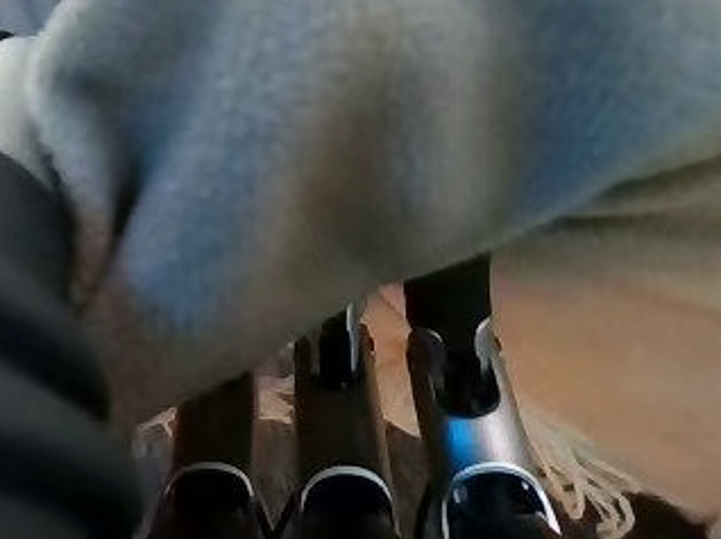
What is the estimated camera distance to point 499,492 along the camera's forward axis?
0.098 meters

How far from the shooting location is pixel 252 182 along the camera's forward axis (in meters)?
0.068

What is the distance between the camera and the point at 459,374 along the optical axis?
10.6cm

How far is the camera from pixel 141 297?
74 millimetres

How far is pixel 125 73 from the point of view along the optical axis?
6.6 centimetres
